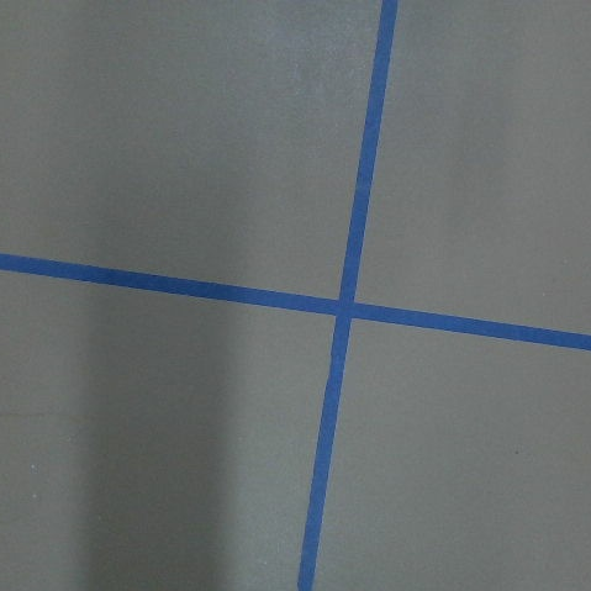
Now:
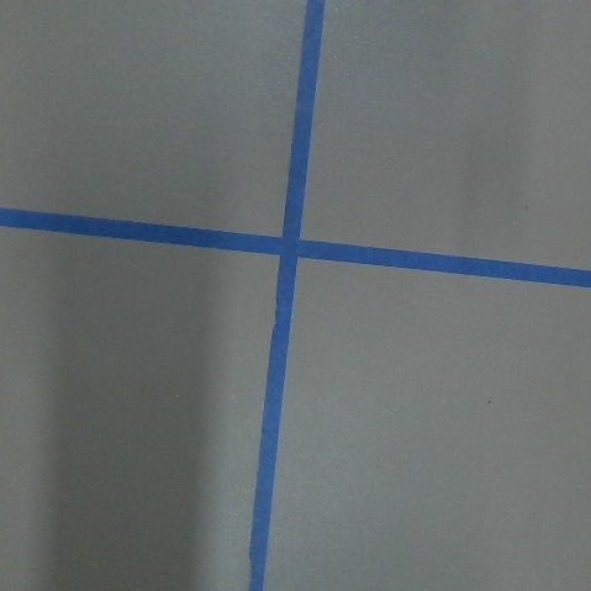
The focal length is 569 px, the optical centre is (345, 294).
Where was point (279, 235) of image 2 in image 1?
[336, 297]
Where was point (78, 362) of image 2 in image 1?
[153, 405]
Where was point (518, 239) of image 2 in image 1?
[548, 308]
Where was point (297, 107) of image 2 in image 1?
[357, 186]
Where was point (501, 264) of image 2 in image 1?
[532, 330]
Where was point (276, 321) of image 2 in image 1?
[331, 374]
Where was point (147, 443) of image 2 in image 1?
[210, 480]
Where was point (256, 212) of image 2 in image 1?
[316, 277]
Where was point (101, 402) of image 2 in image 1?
[171, 442]
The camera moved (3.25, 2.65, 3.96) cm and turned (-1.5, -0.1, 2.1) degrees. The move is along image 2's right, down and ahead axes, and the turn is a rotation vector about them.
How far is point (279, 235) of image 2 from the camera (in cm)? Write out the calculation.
Same point in image 1: (336, 297)
Lens distortion: small
With the camera's turn undone = (336, 297) rotated by (1.5, 0.1, -2.1) degrees = (337, 282)
Shift in x = 337 − 279 = 58 px
Pixels from centre = 337 − 345 = -8 px
Depth = (focal length × move right − pixels from centre × move ahead) ÷ shift = (569 × 3.25 − (-8) × 3.96) ÷ 58 = (1849.25 − (-31.68)) ÷ 58 = 1880.93 ÷ 58 = 32.4 cm
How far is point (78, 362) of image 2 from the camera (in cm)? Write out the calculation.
Same point in image 1: (153, 405)
Lens distortion: small
With the camera's turn undone = (153, 405) rotated by (1.5, 0.1, -2.1) degrees = (159, 396)
Shift in x = 159 − 78 = 81 px
Pixels from centre = 159 − 345 = -186 px
Depth = (focal length × move right − pixels from centre × move ahead) ÷ shift = (569 × 3.25 − (-186) × 3.96) ÷ 81 = (1849.25 − (-736.56)) ÷ 81 = 2585.81 ÷ 81 = 31.9 cm
